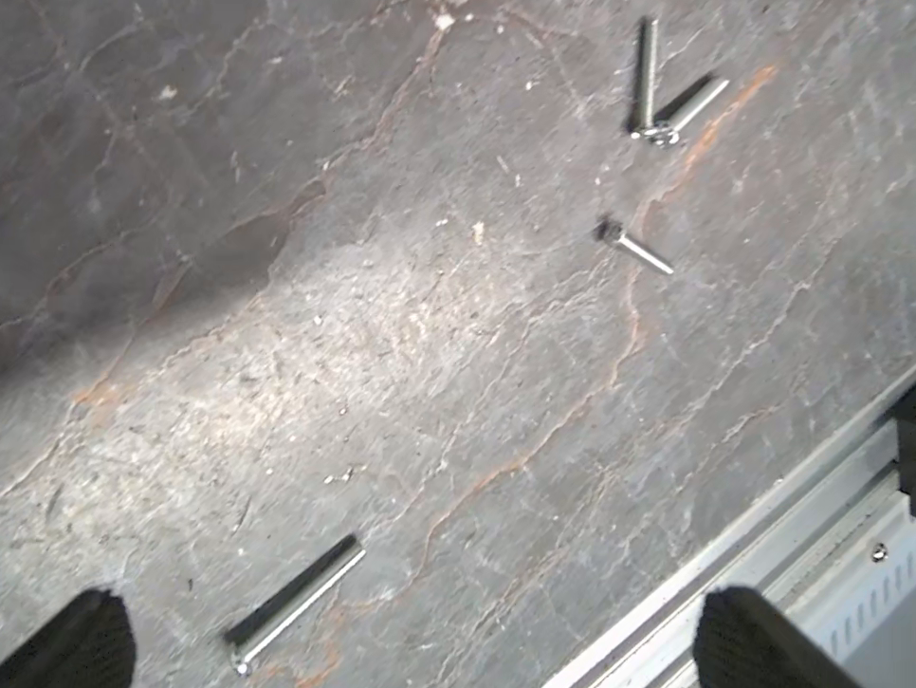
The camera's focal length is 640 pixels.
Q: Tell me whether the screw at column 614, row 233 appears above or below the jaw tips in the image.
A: Above.
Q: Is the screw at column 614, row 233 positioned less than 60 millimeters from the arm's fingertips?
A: No.
